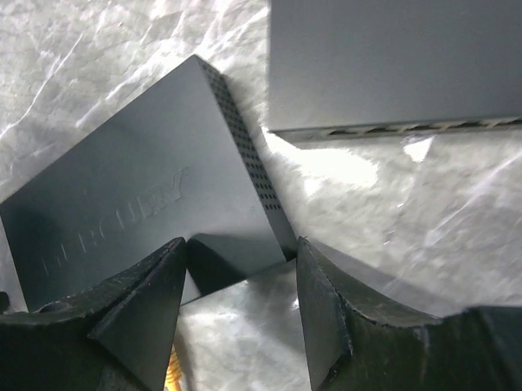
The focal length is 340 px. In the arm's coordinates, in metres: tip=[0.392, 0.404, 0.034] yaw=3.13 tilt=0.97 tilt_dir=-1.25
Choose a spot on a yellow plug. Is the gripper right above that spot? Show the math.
Yellow plug: pixel (177, 371)
Spot straight below the gripper: (239, 247)
Offset right in the picture ≈ -0.039 m
Offset up in the picture ≈ -0.064 m
Picture right, in the arm's axes = (cos(yaw), sin(yaw)) = (cos(3.13), sin(3.13)) = (-1.000, 0.012)
Picture up, in the arm's axes = (-sin(yaw), cos(yaw)) = (-0.012, -1.000)
Move = offset right × picture right + offset up × picture up = -0.039 × (-1.000, 0.012) + (-0.064) × (-0.012, -1.000) = (0.040, 0.064) m
Goal = tip + move = (0.392, 0.404) + (0.040, 0.064) = (0.432, 0.468) m
Length of the move = √(0.040² + 0.064²) = 0.075 m
Lined up (within 0.02 m)? 0.075 ≥ 0.02, so no
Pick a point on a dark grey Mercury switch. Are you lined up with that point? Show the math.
Dark grey Mercury switch: pixel (170, 169)
Spot straight below the gripper: (239, 247)
Offset right in the picture ≈ -0.031 m
Offset up in the picture ≈ 0.036 m
Picture right, in the arm's axes = (cos(yaw), sin(yaw)) = (cos(3.13), sin(3.13)) = (-1.000, 0.012)
Picture up, in the arm's axes = (-sin(yaw), cos(yaw)) = (-0.012, -1.000)
Move = offset right × picture right + offset up × picture up = -0.031 × (-1.000, 0.012) + 0.036 × (-0.012, -1.000) = (0.031, -0.036) m
Goal = tip + move = (0.392, 0.404) + (0.031, -0.036) = (0.423, 0.368) m
Length of the move = √(0.031² + (-0.036)²) = 0.048 m
Lined up (within 0.02 m)? 0.048 ≥ 0.02, so no
